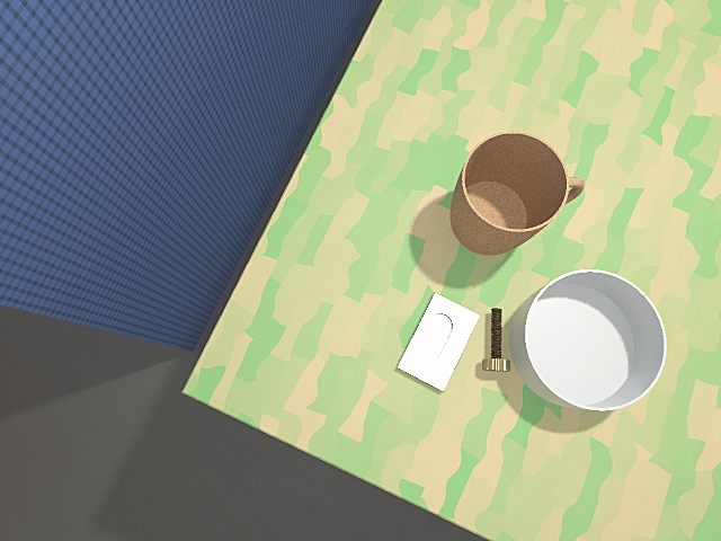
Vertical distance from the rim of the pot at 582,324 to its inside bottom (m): 0.06 metres
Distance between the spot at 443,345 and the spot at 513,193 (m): 0.19 metres
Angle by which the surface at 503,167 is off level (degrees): 86 degrees
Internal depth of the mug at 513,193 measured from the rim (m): 0.11 metres
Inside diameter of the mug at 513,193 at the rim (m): 0.09 metres
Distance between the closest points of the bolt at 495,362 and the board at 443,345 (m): 0.01 metres
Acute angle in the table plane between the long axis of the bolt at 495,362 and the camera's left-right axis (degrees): 86 degrees
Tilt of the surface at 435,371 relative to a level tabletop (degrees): 0 degrees
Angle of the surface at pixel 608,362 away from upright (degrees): 90 degrees
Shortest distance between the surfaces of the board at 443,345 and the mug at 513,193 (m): 0.06 metres
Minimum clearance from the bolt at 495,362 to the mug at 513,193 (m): 0.06 metres
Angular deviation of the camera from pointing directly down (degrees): 12 degrees
